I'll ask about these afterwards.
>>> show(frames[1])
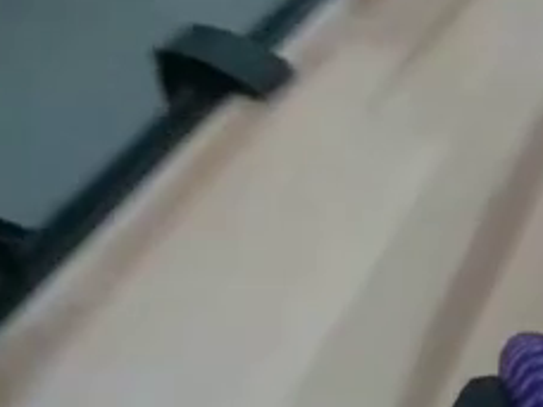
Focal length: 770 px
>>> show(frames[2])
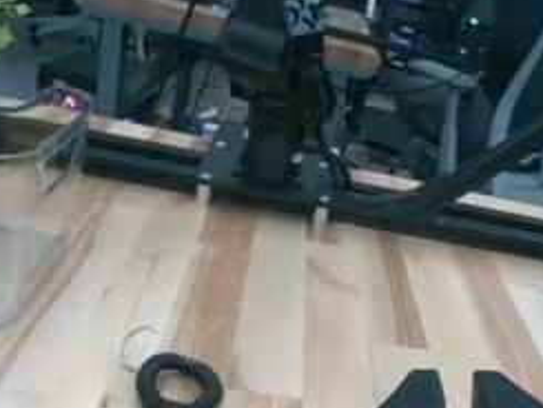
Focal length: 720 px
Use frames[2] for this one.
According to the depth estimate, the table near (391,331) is 49.4 cm from the camera.
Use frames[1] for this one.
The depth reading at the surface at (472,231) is 28.6 cm.
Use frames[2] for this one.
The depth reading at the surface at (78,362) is 40.6 cm.
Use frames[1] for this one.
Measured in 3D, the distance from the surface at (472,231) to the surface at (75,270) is 14.3 cm.
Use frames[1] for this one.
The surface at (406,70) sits 36.0 cm from the camera.
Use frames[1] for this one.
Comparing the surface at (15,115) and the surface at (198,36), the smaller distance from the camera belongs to the surface at (198,36).
